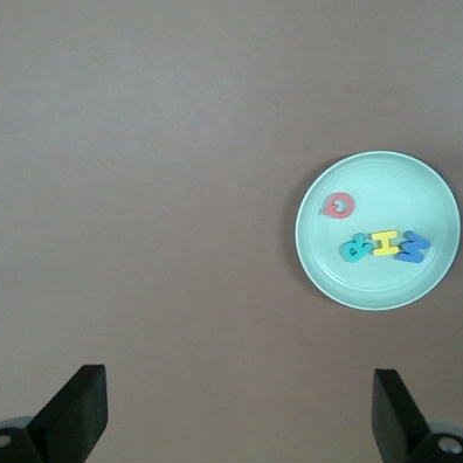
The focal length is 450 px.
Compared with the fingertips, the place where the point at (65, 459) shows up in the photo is lower.
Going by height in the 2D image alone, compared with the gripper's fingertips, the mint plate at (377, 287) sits higher.
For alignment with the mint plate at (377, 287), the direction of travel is right.
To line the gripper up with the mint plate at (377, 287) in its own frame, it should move 0.15 m to the right and 0.06 m down.
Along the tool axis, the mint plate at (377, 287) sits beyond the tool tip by 0.42 m.
